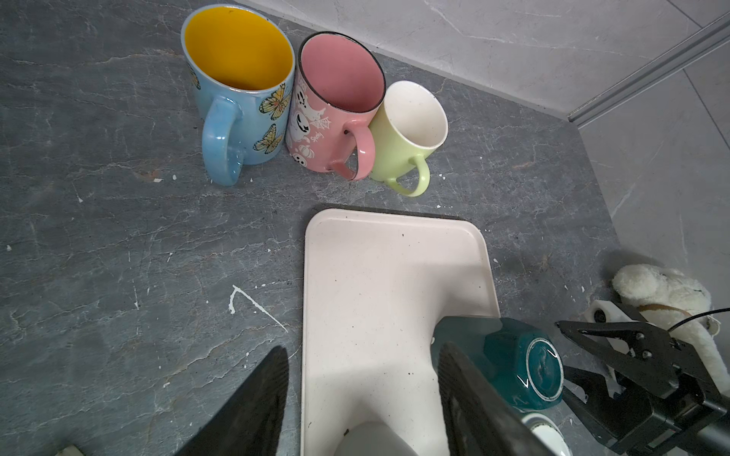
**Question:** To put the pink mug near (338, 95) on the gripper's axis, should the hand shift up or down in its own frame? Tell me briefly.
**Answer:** Go up.

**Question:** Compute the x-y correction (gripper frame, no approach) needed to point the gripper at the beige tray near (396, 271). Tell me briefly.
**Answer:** Shift 4.1 centimetres right and 11.6 centimetres down.

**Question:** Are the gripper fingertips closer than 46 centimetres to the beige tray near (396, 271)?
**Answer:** Yep.

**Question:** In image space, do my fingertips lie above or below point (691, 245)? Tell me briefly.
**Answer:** In the 2D image, the fingertips are below point (691, 245).

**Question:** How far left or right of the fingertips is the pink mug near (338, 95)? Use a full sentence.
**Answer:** For the fingers to line up with the pink mug near (338, 95), the hand should shift 3.1 centimetres left.

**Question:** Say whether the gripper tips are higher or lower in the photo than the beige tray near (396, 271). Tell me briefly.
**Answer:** The gripper tips are lower in the photo.

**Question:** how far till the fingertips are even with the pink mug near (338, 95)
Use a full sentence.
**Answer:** The remaining forward travel before the fingers are even with the pink mug near (338, 95) is 27.1 centimetres.

